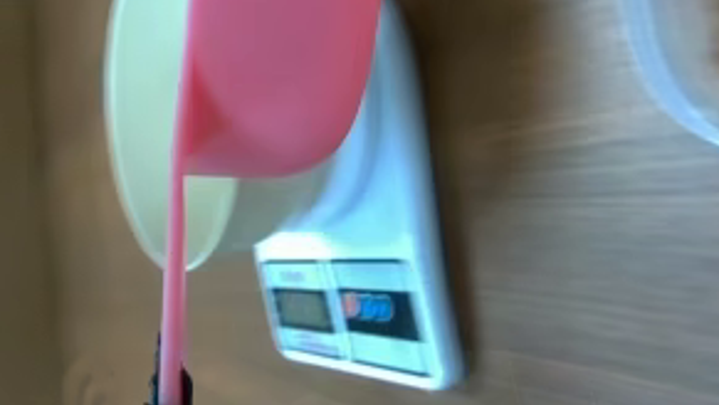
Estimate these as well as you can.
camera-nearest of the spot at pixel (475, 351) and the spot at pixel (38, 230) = spot at pixel (475, 351)
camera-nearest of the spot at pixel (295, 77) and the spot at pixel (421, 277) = spot at pixel (295, 77)
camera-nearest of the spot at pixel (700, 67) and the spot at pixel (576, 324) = spot at pixel (700, 67)
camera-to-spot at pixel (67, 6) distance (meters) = 0.90
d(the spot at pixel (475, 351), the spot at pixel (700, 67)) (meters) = 0.21
